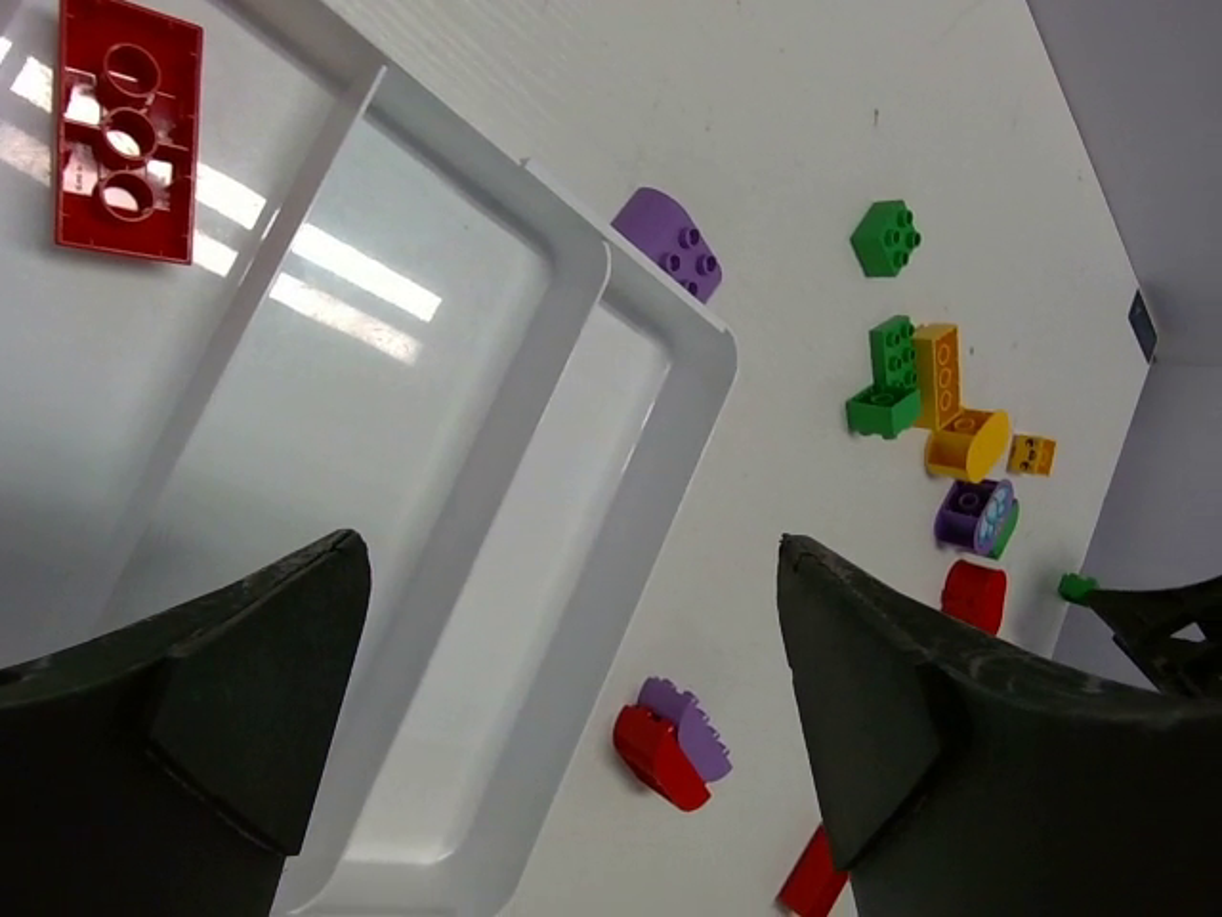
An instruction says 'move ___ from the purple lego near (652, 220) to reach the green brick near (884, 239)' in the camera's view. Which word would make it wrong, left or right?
left
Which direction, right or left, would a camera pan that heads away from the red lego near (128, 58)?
right
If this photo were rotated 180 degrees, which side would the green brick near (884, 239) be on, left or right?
left
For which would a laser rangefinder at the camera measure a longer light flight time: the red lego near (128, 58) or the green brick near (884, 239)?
the green brick
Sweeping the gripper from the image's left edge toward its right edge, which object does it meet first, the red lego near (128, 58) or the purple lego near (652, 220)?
the red lego
